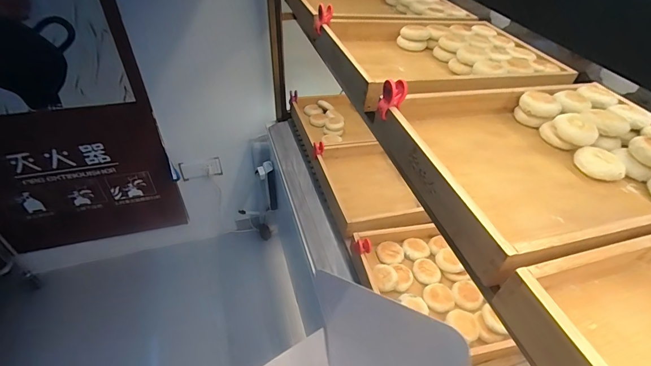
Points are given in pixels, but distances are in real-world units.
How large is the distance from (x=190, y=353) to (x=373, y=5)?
1526 millimetres

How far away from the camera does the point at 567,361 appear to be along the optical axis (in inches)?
11.06

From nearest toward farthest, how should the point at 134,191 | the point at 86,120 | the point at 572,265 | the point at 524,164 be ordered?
the point at 572,265 → the point at 524,164 → the point at 86,120 → the point at 134,191

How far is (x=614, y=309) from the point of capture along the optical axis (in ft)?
1.121

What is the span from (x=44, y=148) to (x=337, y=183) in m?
0.981

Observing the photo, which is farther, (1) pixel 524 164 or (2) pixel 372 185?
(2) pixel 372 185

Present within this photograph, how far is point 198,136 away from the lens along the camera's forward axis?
1372 mm

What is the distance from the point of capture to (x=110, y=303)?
4.964ft

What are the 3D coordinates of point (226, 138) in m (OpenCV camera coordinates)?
(-0.385, -0.175, 1.376)

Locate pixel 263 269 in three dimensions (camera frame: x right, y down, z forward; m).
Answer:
(-0.281, 0.387, 1.585)

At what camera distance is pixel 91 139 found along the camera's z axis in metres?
1.175

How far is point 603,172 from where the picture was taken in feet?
1.600

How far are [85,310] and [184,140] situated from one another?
834mm

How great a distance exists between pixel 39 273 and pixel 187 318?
62.0 cm

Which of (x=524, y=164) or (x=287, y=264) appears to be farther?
(x=287, y=264)

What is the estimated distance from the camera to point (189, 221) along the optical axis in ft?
5.243

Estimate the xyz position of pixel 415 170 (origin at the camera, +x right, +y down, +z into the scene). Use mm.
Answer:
(116, -16, 454)

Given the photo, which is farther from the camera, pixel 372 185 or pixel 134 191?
pixel 134 191

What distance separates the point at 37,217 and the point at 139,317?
0.570 metres

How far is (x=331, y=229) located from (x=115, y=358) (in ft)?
4.001

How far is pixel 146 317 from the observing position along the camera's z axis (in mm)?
1542

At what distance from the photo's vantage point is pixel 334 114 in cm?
116.4

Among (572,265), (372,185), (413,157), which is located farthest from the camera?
(372,185)
